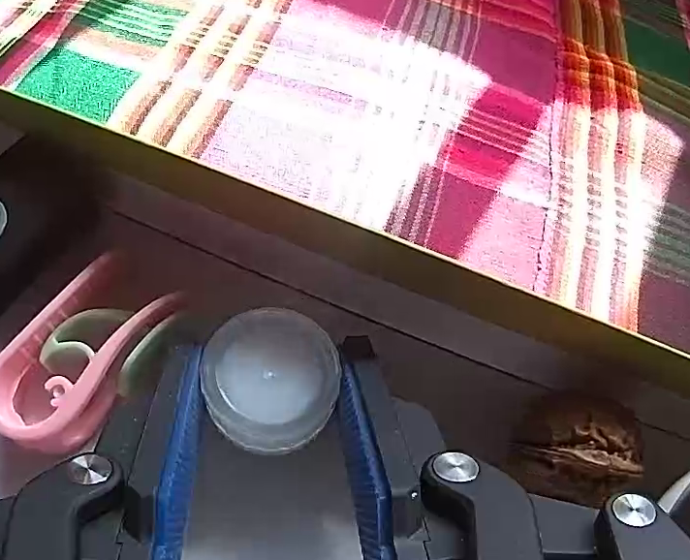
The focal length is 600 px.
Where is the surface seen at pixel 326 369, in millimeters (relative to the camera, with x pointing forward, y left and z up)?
(114, 3, -17)

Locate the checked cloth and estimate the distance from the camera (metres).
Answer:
(364,21), 0.188 metres

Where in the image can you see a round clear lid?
(269,391)

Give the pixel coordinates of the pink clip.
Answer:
(65, 381)

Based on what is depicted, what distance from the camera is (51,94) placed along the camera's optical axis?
0.513 ft

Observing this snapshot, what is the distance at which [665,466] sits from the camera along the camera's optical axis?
12.8 centimetres

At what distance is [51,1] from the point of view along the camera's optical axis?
177 millimetres

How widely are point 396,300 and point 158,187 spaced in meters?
0.057

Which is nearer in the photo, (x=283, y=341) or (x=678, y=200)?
(x=283, y=341)

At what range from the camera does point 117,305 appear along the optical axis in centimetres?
12.4

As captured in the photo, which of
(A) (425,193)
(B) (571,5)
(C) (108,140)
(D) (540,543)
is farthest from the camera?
(B) (571,5)

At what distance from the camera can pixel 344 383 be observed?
10.9 cm

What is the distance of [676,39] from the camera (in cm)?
21.9

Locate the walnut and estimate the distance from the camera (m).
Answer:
(577,447), 0.110 m

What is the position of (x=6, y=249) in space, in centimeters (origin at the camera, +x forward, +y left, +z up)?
(11.2, 7.1, 0.5)

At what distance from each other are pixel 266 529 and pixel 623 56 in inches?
8.14

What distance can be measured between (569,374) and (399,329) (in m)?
0.040

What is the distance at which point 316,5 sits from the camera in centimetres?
18.9

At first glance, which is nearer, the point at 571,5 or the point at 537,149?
the point at 537,149

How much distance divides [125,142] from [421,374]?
0.082m

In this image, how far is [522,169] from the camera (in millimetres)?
170
